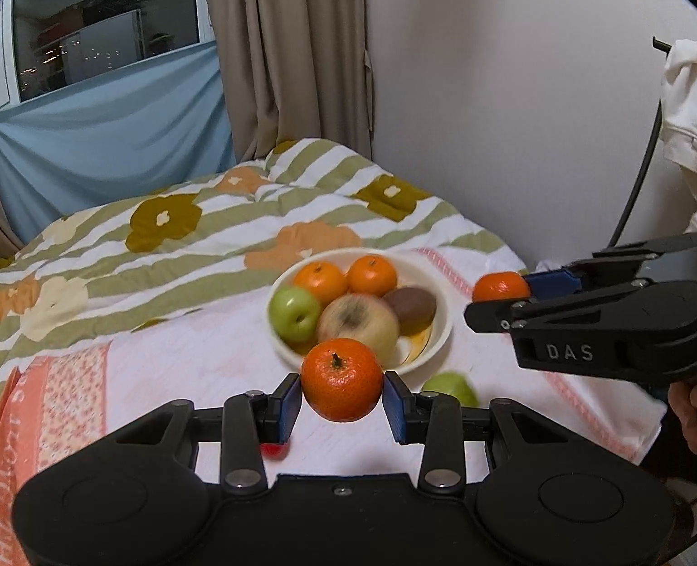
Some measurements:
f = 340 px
Input: I need to know which is nearer the camera, the surface at (x=241, y=123) or the surface at (x=271, y=323).
Output: the surface at (x=271, y=323)
Input: Quick one: depth of the surface at (x=220, y=145)?
Output: around 1374 millimeters
Input: How far from the camera would you say the surface at (x=362, y=78) is?
Output: around 1276 millimeters
Input: If I drew a straight line from the surface at (x=453, y=237) to the surface at (x=220, y=145), how long would it be?
Output: around 1148 millimeters
Input: How far does the surface at (x=80, y=201) sit from the surface at (x=486, y=198)?
Output: around 1652 millimeters
Input: What's the z-distance of the surface at (x=80, y=201) from the camera?
Output: around 1120 millimeters
